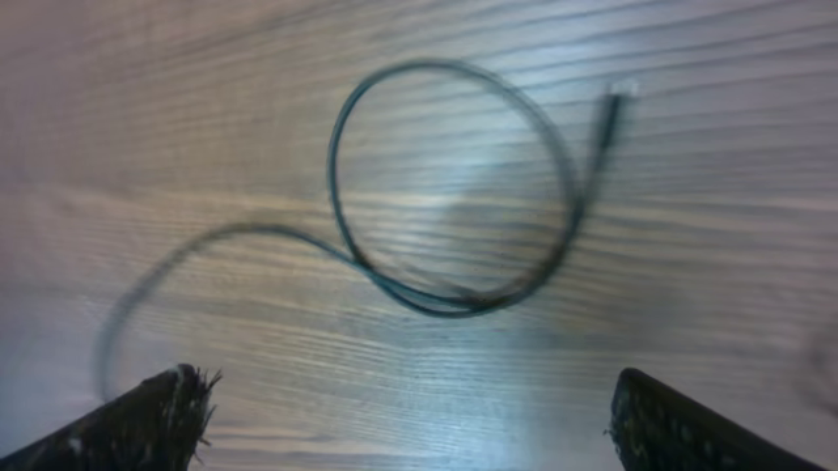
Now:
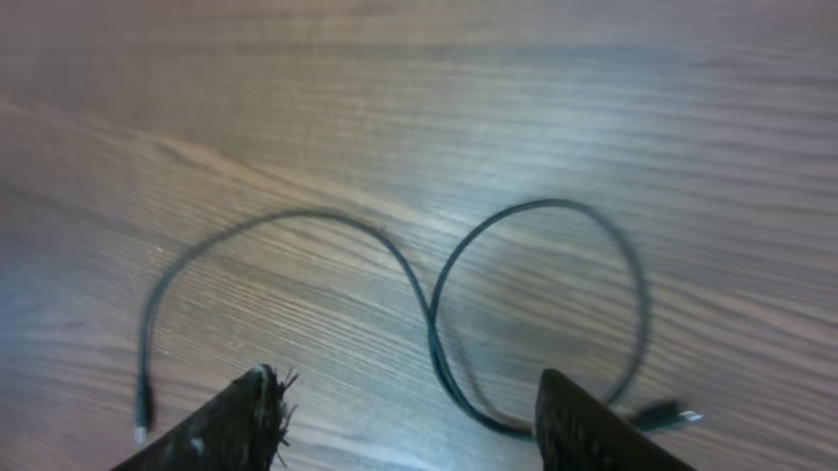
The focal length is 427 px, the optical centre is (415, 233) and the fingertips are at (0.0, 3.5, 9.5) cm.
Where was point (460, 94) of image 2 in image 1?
[307, 64]
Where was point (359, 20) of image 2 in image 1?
[187, 20]
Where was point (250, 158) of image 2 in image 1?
[135, 192]
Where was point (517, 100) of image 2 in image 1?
[365, 49]
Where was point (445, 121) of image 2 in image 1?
[301, 97]
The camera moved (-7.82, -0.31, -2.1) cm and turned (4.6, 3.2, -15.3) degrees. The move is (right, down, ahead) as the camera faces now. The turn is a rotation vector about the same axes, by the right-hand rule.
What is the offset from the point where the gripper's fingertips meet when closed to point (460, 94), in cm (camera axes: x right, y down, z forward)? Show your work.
In image 1: (307, 64)
Lens distortion: small
Without the rotation = (307, 64) rotated by (-4.6, -3.2, 15.3) degrees = (329, 75)
Parallax in x = 329 - 460 = -131 px
Pixels from centre = 329 - 415 = -86 px
Depth = (focal length × move right - pixels from centre × move ahead) / parallax = (427 × (-7.82) - (-86) × (-2.1)) / (-131) = (-3339.14 - 180.6) / (-131) = -3519.74 / (-131) = 26.9 cm
Right of the camera = (x - centre x) × depth / focal length = (460 - 415) × 26.9 / 427 = 2.8 cm
Down from the camera = (y - centre y) × depth / focal length = (94 - 233) × 26.9 / 427 = -8.8 cm
Offset = (right, down, depth) - fingertips = (2.8, -8.8, 26.9) - (0.0, 3.5, 9.5) = (2.8, -12.3, 17.4) cm
Between the fingers? no
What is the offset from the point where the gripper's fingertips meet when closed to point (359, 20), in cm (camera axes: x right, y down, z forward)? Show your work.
In image 1: (187, 20)
Lens distortion: small
Without the rotation = (187, 20) rotated by (-4.6, -3.2, 15.3) degrees = (226, 2)
Parallax in x = 226 - 359 = -133 px
Pixels from centre = 226 - 415 = -189 px
Depth = (focal length × move right - pixels from centre × move ahead) / parallax = (427 × (-7.82) - (-189) × (-2.1)) / (-133) = (-3339.14 - 396.9) / (-133) = -3736.04 / (-133) = 28.1 cm
Right of the camera ≈ -3.7 cm
Down from the camera ≈ -14.2 cm
Offset = (right, down, depth) - fingertips = (-3.7, -14.2, 28.1) - (0.0, 3.5, 9.5) = (-3.7, -17.7, 18.6) cm
Between the fingers? no
